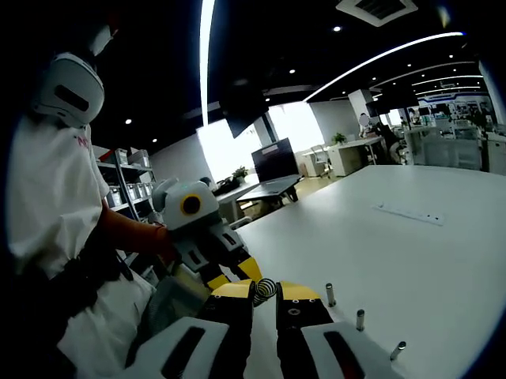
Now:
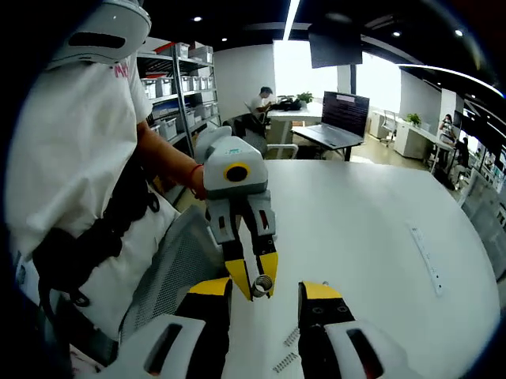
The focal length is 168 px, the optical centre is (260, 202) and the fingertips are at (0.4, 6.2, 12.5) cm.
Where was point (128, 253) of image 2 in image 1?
[105, 309]
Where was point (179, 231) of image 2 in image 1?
[160, 304]
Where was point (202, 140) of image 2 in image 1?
[156, 190]
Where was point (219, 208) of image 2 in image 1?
[186, 245]
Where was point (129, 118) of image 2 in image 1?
[93, 182]
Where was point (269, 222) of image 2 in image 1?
[235, 239]
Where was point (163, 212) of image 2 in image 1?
[138, 284]
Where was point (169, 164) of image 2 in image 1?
[133, 230]
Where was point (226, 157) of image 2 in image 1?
[178, 192]
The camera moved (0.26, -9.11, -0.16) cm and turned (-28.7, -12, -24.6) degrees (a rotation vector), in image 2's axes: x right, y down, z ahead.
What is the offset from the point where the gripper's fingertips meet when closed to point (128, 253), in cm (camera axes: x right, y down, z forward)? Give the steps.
Same point in image 1: (105, 309)
Lens distortion: large, but it has little effect on this depth
Corrected for the turn = (105, 309) rotated by (28.7, 12, 24.6) degrees = (161, 159)
Parallax in y = 159 − 253 = -94 px
Pixels from centre = 159 − 202 = -43 px
Depth = (focal length × move down − pixels from centre × move ahead) / parallax = (168 × (-9.11) − (-43) × (-0.16)) / (-94) = (-1530.48 − 6.88) / (-94) = -1537.36 / (-94) = 16.4 cm
Right of the camera ≈ -17.4 cm
Down from the camera ≈ 6.8 cm
Offset = (right, down, depth) − fingertips = (-17.4, 6.8, 16.4) − (0.4, 6.2, 12.5) = (-17.8, 0.6, 3.9) cm
Between the fingers? no
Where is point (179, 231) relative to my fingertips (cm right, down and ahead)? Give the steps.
Same point in image 1: (160, 304)
Lens distortion: too large to triangulate
Depth by eye ≈ 31.8 cm
Right of the camera ≈ -16.9 cm
Down from the camera ≈ 6.2 cm
Offset = (right, down, depth) − fingertips = (-16.9, 6.2, 31.8) − (0.4, 6.2, 12.5) = (-17.3, 0.0, 19.3) cm
Between the fingers? no
